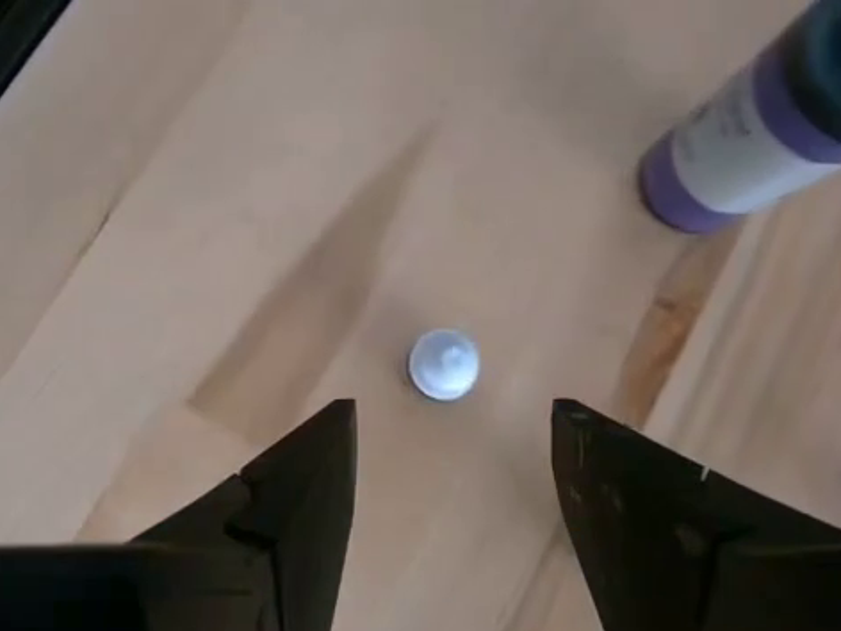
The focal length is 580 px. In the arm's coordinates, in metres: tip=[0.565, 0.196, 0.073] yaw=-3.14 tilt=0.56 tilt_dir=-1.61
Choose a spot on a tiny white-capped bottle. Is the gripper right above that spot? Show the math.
Tiny white-capped bottle: pixel (446, 364)
Where the gripper would land: (434, 428)
Error right in the image ≈ 0.000 m
Error up in the image ≈ 0.015 m
Image right, in the arm's axes = (cos(yaw), sin(yaw)) = (cos(-3.14), sin(-3.14)) = (-1.000, -0.002)
Image up, in the arm's axes = (-sin(yaw), cos(yaw)) = (0.002, -1.000)
Move = error right × image right + error up × image up = 0.000 × (-1.000, -0.002) + 0.015 × (0.002, -1.000) = (0.000, -0.015) m
New position = tip + move = (0.565, 0.196) + (0.000, -0.015) = (0.565, 0.181) m
Length of the move = √(0.000² + (-0.015)²) = 0.015 m
Lined up (within 0.02 m)? 0.015 < 0.02, so yes
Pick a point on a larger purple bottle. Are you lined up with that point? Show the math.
Larger purple bottle: pixel (770, 125)
Where the gripper would land: (434, 428)
Error right in the image ≈ 0.072 m
Error up in the image ≈ 0.067 m
Image right, in the arm's axes = (cos(yaw), sin(yaw)) = (cos(-3.14), sin(-3.14)) = (-1.000, -0.002)
Image up, in the arm's axes = (-sin(yaw), cos(yaw)) = (0.002, -1.000)
Move = error right × image right + error up × image up = 0.072 × (-1.000, -0.002) + 0.067 × (0.002, -1.000) = (-0.072, -0.067) m
New position = tip + move = (0.565, 0.196) + (-0.072, -0.067) = (0.493, 0.129) m
Length of the move = √((-0.072)² + (-0.067)²) = 0.098 m
Lined up (within 0.02 m)? 0.098 ≥ 0.02, so no
